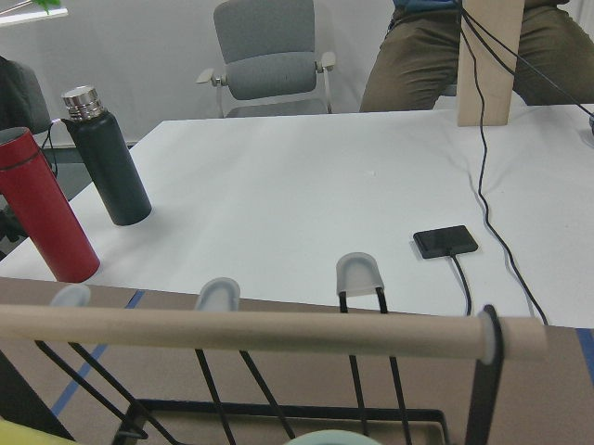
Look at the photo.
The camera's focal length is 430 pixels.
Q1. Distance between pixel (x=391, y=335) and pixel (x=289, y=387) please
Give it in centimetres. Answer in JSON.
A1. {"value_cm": 21.4}

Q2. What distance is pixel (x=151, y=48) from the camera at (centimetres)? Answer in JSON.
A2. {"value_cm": 229.8}

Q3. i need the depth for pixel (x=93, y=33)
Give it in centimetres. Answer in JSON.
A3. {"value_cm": 232.1}

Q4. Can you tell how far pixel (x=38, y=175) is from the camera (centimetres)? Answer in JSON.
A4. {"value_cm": 54.2}

